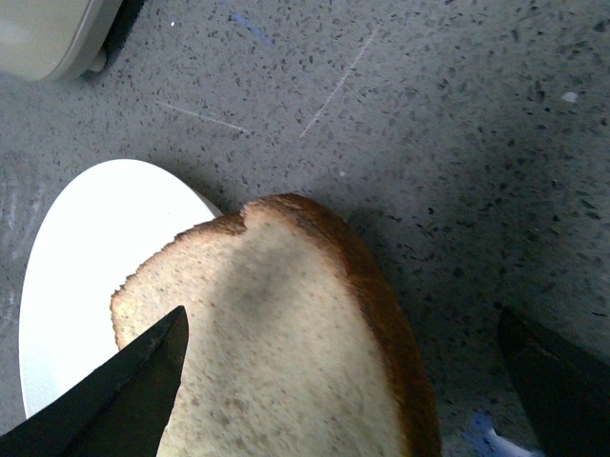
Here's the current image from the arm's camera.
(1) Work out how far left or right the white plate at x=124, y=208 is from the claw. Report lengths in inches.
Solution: 3.7 in left
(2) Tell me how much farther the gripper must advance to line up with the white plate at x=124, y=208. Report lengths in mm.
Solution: Approximately 87 mm
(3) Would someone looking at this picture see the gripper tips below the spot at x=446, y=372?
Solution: No
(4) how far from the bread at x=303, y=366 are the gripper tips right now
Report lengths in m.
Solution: Approximately 0.015 m
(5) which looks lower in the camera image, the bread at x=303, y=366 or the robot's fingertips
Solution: The bread at x=303, y=366
